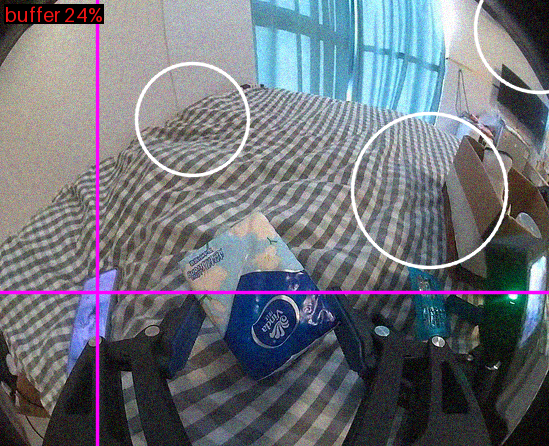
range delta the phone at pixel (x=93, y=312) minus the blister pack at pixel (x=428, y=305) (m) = 0.042
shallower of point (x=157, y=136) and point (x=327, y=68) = point (x=157, y=136)
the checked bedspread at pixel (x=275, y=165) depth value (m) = 0.280
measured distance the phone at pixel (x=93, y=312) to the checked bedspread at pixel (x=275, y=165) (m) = 0.306
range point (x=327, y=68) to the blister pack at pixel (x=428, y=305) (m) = 1.485
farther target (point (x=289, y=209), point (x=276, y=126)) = point (x=276, y=126)
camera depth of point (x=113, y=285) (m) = 0.197
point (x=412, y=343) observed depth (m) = 0.064
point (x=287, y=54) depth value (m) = 0.725
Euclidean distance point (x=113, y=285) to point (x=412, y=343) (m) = 0.277
